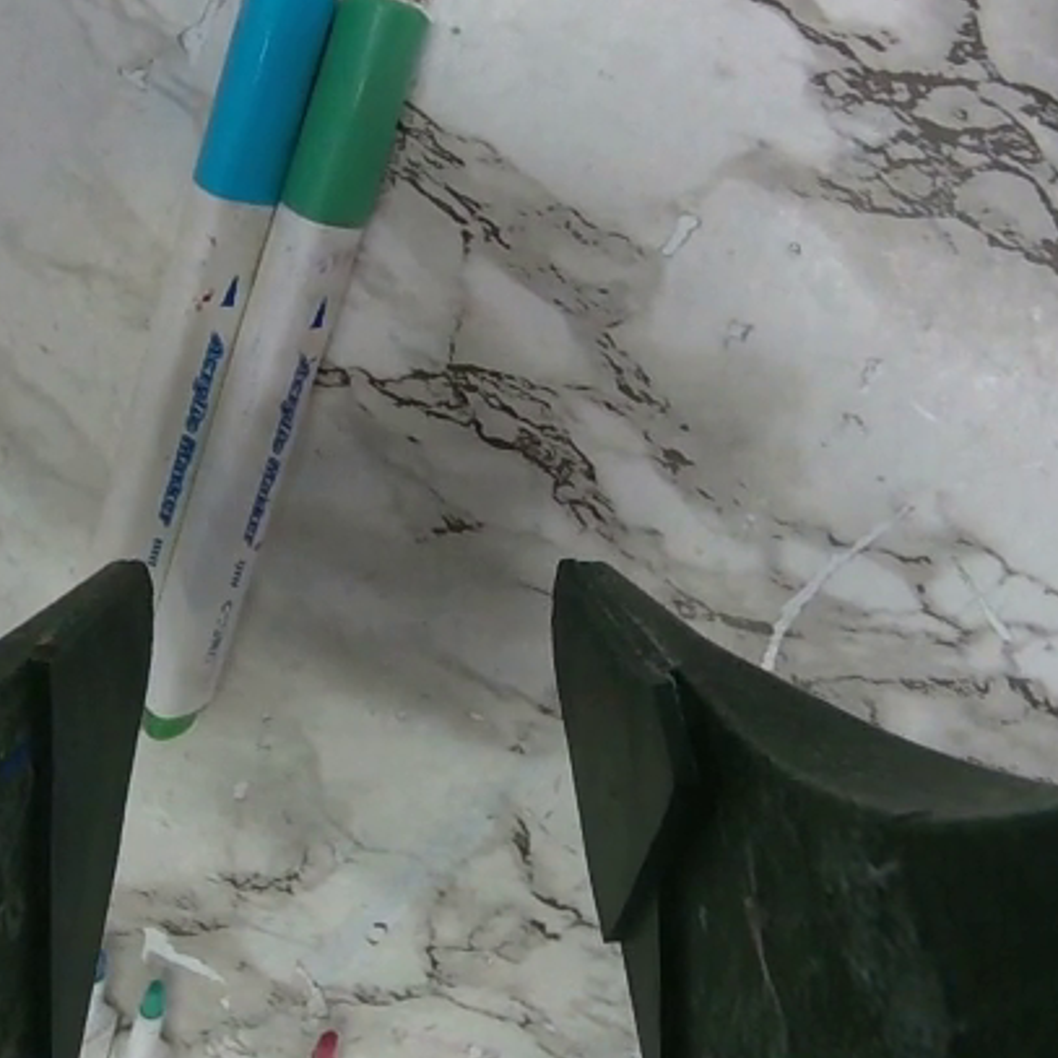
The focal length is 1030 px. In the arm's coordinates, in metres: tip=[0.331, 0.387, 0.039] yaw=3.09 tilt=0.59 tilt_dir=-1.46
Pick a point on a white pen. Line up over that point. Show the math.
White pen: at (339, 162)
Spot straight below the gripper: (369, 530)
Gap right in the image ≈ -0.003 m
Gap up in the image ≈ 0.059 m
Image right, in the arm's axes = (cos(yaw), sin(yaw)) = (cos(3.09), sin(3.09)) = (-0.999, 0.052)
Image up, in the arm's axes = (-sin(yaw), cos(yaw)) = (-0.052, -0.999)
Move = gap right × image right + gap up × image up = -0.003 × (-0.999, 0.052) + 0.059 × (-0.052, -0.999) = (0.000, -0.059) m
New position = tip + move = (0.331, 0.387) + (0.000, -0.059) = (0.331, 0.328) m
Distance to move = √(0.000² + (-0.059)²) = 0.059 m
Lined up already (within 0.02 m)? 0.059 ≥ 0.02, so no
